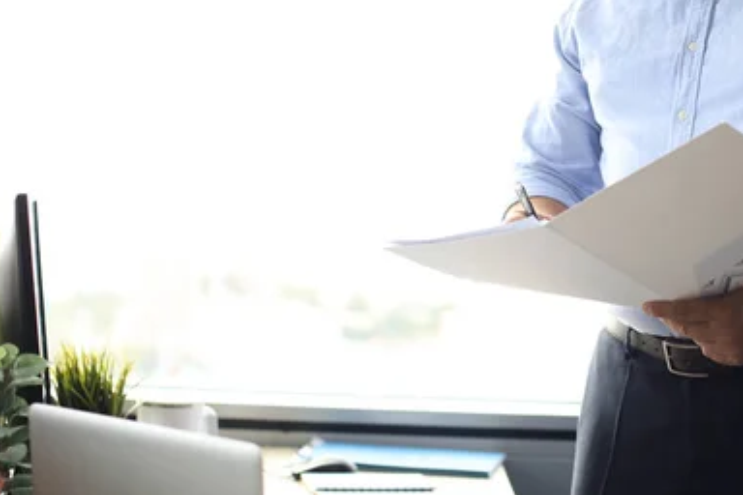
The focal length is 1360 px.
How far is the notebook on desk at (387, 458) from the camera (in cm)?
253.1
